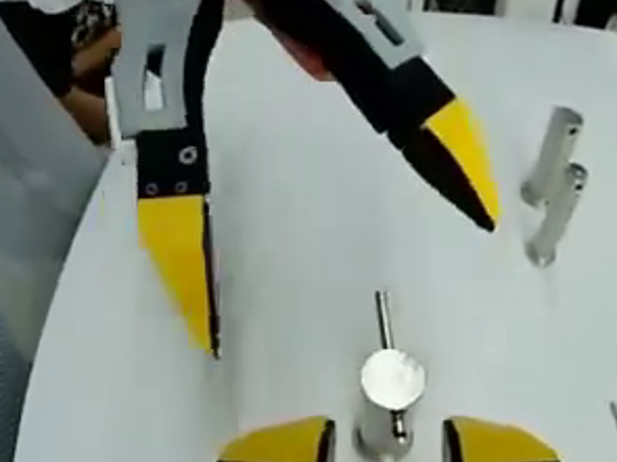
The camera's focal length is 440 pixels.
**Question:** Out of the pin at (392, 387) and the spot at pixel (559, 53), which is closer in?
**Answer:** the pin at (392, 387)

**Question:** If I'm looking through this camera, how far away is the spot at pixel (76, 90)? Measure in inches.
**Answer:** about 25.6 in

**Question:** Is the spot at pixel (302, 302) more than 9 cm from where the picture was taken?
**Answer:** yes

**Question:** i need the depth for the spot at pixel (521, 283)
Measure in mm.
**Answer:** about 213 mm

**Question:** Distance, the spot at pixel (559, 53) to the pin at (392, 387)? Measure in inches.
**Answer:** about 18.1 in

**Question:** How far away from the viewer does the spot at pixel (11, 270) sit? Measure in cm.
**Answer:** about 23.1 cm

